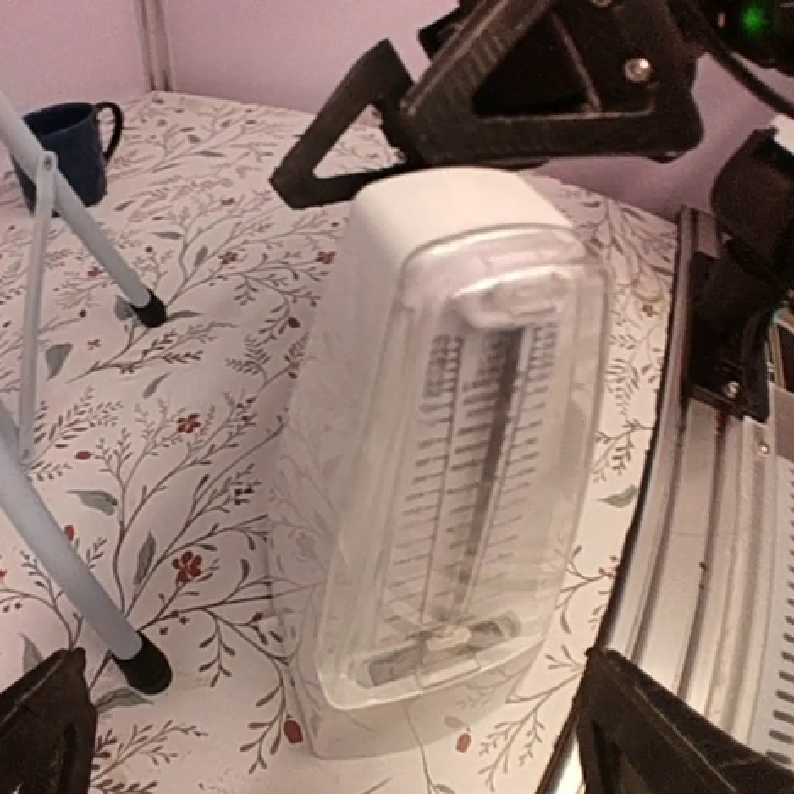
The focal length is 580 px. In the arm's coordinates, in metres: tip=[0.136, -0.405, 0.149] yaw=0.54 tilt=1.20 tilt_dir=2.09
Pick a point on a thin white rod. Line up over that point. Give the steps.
Thin white rod: at (92, 237)
Going straight down, the gripper lands at: (319, 772)
Offset right in the image ≈ -0.128 m
Offset up in the image ≈ 0.230 m
Image right, in the arm's axes = (cos(yaw), sin(yaw)) = (cos(0.54), sin(0.54)) = (0.858, 0.514)
Image up, in the arm's axes = (-sin(yaw), cos(yaw)) = (-0.514, 0.858)
Move = offset right * image right + offset up * image up = -0.128 * (0.858, 0.514) + 0.230 * (-0.514, 0.858) = (-0.228, 0.132) m
New position = tip + move = (0.136, -0.405) + (-0.228, 0.132) = (-0.092, -0.273) m
Length of the move = sqrt((-0.228)^2 + 0.132^2) = 0.263 m
Lined up before moving (within 0.02 m)? 0.263 >= 0.02, so no
